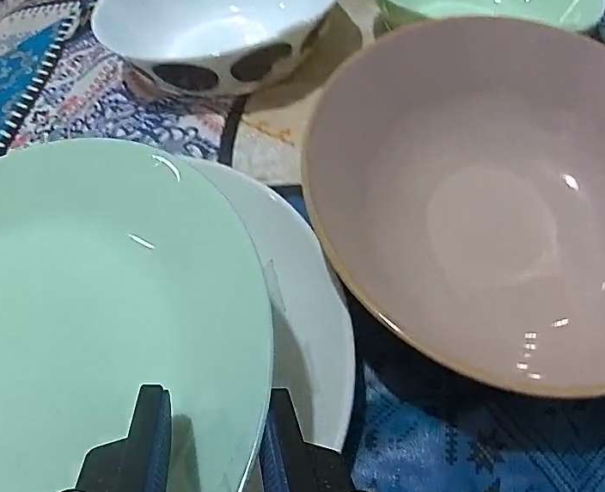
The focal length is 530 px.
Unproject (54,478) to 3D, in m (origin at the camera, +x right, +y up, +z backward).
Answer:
(-0.062, -0.060, -0.116)

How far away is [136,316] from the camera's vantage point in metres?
0.140

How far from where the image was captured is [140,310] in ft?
0.463

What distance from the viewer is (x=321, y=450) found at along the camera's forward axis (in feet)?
0.313

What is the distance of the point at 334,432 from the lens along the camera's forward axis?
141 millimetres

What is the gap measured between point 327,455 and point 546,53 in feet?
0.615

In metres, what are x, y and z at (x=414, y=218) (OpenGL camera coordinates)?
(0.044, 0.011, -0.205)

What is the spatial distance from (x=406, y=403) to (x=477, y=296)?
4.9 centimetres

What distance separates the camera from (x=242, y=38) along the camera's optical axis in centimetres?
31.4

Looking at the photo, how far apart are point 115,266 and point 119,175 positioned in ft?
0.104

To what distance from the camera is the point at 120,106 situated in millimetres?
280

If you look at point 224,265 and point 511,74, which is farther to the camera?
point 511,74

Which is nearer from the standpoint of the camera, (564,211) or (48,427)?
(48,427)

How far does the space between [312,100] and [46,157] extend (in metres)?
0.136

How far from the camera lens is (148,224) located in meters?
0.153

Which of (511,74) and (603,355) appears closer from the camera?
(603,355)

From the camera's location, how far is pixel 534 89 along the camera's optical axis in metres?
0.204
